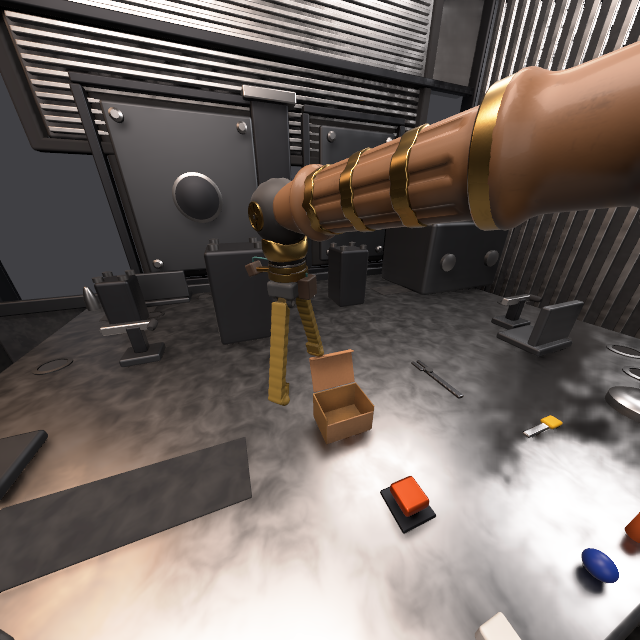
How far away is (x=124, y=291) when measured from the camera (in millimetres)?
1010

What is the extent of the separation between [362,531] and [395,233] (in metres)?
1.59

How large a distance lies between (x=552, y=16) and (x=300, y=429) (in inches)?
107.73

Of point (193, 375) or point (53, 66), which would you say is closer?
point (193, 375)

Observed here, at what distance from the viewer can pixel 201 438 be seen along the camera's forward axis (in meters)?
0.56

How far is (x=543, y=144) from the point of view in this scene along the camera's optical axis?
0.12 metres

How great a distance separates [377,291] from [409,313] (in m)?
0.36

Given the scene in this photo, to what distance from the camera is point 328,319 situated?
117.2cm

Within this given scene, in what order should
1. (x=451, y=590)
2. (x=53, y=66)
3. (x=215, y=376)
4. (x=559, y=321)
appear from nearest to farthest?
(x=451, y=590) → (x=215, y=376) → (x=559, y=321) → (x=53, y=66)

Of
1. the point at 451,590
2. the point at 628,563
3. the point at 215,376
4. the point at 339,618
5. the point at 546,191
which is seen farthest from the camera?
the point at 215,376

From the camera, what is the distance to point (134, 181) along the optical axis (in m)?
1.38

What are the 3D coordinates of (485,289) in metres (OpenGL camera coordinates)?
(1.459, 0.269, -2.125)

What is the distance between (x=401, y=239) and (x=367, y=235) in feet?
1.67

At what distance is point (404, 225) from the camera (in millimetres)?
213

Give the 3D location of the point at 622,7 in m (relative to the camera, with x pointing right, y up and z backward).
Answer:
(1.550, 1.601, -1.235)

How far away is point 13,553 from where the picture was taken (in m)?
0.37

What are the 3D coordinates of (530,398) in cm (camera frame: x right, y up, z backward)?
(59.4, -22.1, -68.0)

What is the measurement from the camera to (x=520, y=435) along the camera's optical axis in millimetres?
569

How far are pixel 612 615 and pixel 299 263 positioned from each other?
64.5 centimetres

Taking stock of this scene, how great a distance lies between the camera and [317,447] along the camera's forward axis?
0.54 m

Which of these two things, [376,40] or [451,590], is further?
[376,40]

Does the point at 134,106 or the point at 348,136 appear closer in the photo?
the point at 134,106
